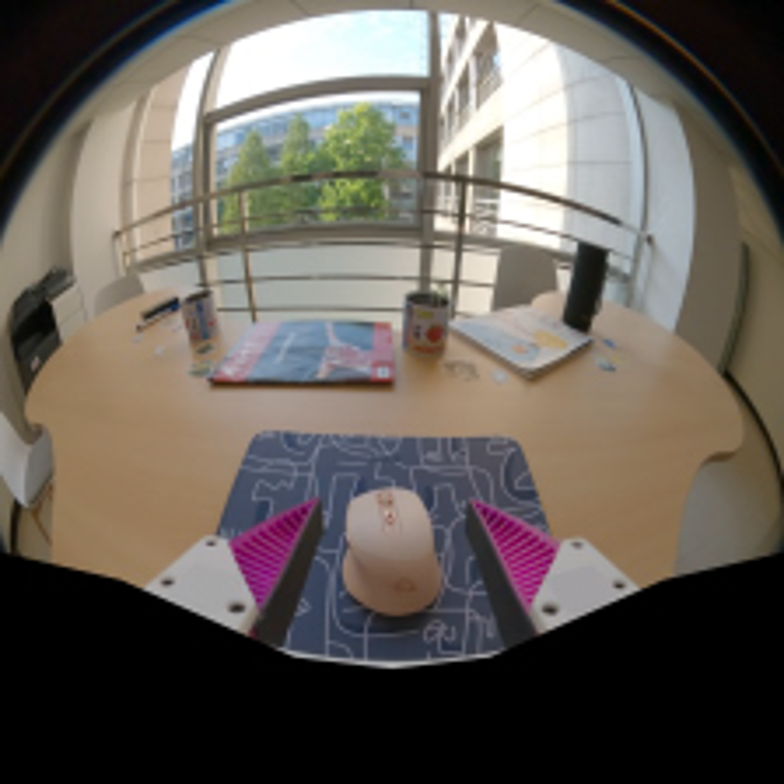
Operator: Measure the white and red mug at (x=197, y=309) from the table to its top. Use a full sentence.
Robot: The white and red mug at (x=197, y=309) rises 8.6 centimetres from the table.
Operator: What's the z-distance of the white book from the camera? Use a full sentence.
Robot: The white book appears at a camera distance of 55.1 centimetres.
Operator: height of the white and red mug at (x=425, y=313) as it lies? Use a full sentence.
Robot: In this pose, the height of the white and red mug at (x=425, y=313) is 8.8 centimetres.
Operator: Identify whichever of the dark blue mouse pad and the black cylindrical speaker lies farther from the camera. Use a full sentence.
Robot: Given the dark blue mouse pad and the black cylindrical speaker, the farther one from the lens is the black cylindrical speaker.
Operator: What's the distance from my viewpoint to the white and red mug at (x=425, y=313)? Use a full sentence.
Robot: The white and red mug at (x=425, y=313) appears at a camera distance of 45.6 centimetres.
